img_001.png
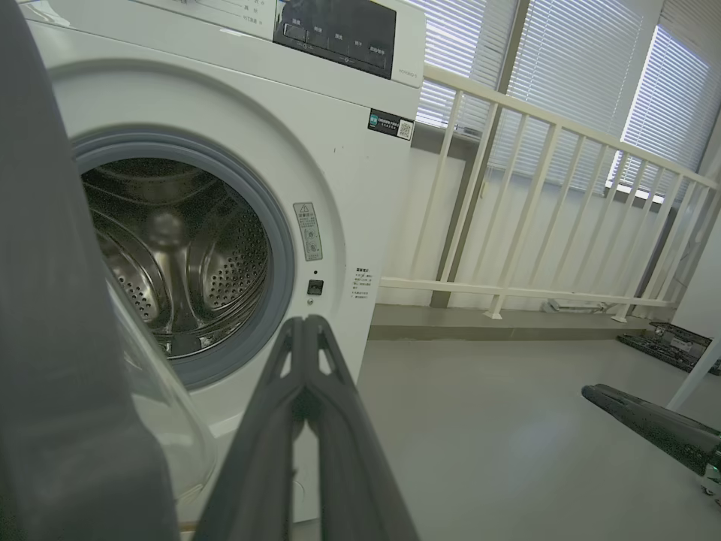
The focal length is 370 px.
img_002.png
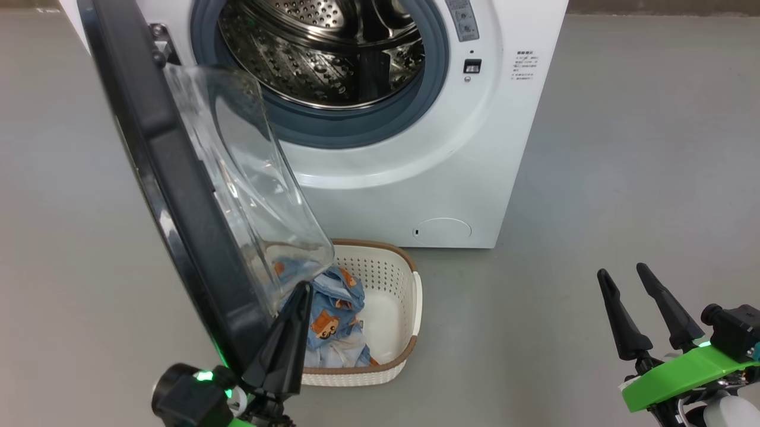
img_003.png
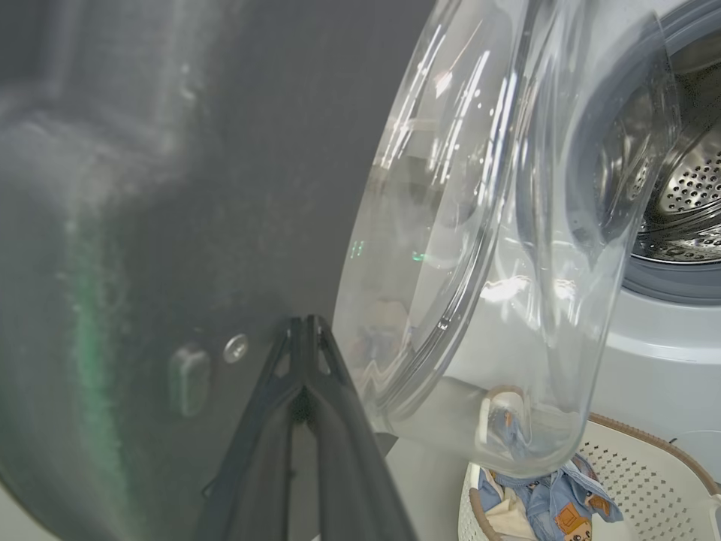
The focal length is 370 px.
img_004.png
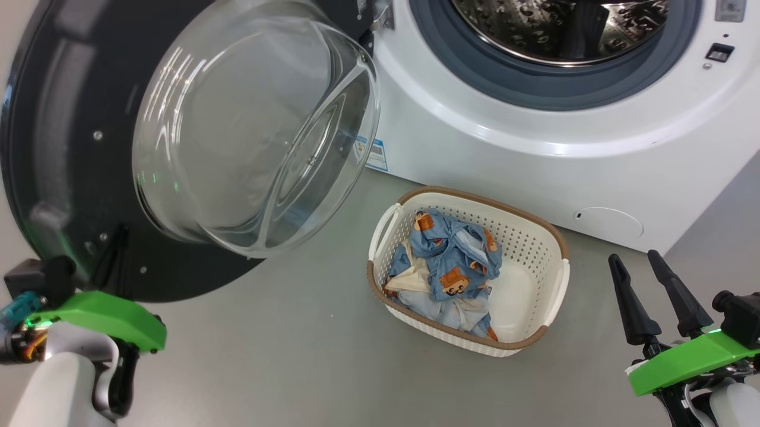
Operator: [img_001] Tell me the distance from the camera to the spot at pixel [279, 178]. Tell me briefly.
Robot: It's 0.43 m away.
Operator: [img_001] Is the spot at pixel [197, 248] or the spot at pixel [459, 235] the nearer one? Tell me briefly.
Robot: The spot at pixel [197, 248] is nearer.
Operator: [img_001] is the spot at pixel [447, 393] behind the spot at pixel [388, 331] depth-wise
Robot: No
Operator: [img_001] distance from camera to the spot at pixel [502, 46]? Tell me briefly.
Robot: Its depth is about 1.35 m.
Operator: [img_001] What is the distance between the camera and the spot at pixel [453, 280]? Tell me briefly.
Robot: The depth is 1.59 m.
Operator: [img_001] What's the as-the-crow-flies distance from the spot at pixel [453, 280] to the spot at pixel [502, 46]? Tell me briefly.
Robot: 0.87 m or so.
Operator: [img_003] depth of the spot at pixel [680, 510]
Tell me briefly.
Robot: 0.48 m or so.
